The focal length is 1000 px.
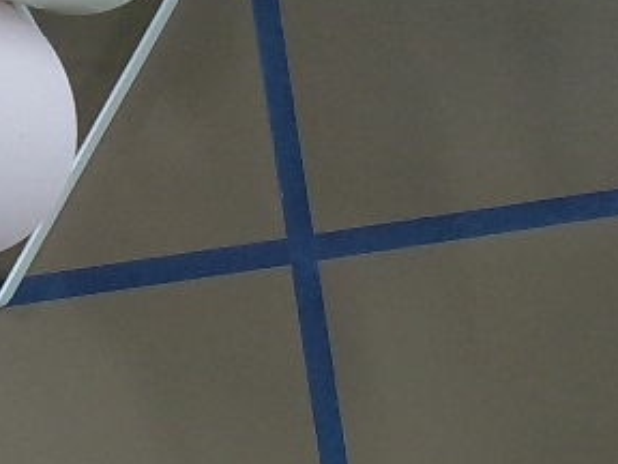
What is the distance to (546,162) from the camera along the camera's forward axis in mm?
373

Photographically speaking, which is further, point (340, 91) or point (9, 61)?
point (340, 91)

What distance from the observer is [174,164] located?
366 mm

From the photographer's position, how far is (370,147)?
0.370 meters

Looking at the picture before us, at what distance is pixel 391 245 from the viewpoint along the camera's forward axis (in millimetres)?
368

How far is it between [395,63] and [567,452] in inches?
6.16

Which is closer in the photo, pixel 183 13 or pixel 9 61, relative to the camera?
pixel 9 61

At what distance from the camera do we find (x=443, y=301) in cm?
36.8

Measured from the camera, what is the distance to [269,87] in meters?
0.370

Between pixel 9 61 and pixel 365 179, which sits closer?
pixel 9 61

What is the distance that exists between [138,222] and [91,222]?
1.7cm

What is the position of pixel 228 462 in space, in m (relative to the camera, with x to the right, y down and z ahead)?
(-0.029, 0.084, 0.359)

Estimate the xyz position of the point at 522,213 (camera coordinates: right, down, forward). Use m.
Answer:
(0.079, -0.006, 0.372)

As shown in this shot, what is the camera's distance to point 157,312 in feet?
1.186

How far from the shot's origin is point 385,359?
36.5 cm

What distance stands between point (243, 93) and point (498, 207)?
102 millimetres

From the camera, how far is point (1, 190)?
0.248 meters

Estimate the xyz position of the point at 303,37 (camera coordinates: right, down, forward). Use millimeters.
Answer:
(-2, -70, 372)

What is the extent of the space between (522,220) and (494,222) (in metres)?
0.010

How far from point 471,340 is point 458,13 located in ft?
0.393
